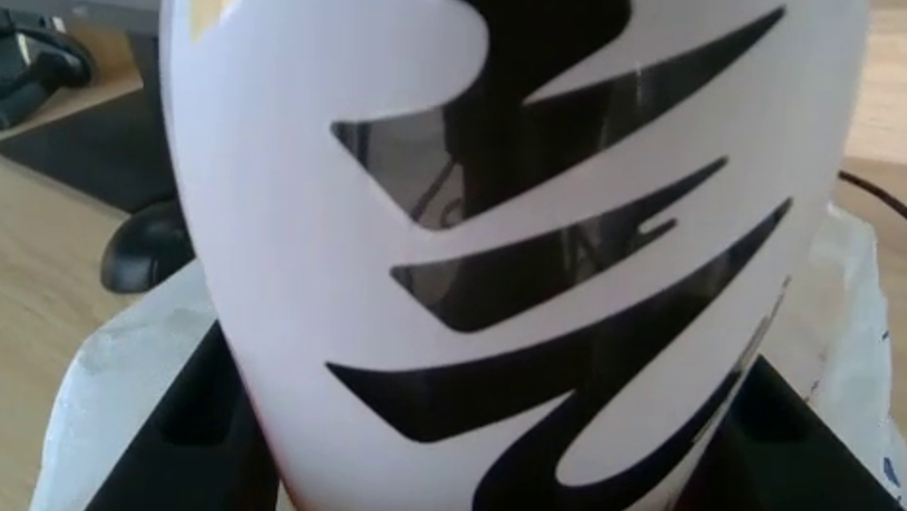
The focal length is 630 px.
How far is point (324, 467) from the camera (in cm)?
7.6
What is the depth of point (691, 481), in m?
0.090
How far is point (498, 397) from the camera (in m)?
0.063
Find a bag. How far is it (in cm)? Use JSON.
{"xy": [113, 377], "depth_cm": 18.2}
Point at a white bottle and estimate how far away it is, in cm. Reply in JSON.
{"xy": [515, 222], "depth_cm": 5.4}
